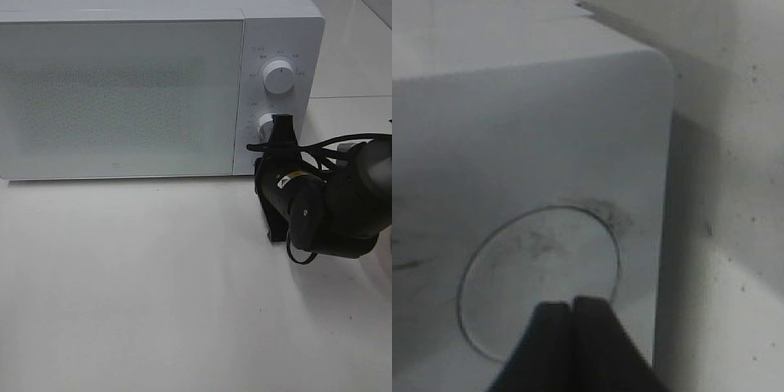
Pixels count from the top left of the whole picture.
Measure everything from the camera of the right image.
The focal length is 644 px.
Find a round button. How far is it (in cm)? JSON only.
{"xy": [531, 263], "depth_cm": 13.0}
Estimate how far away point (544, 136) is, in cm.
12.1
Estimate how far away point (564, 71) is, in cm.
11.9
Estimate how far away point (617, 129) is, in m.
0.13
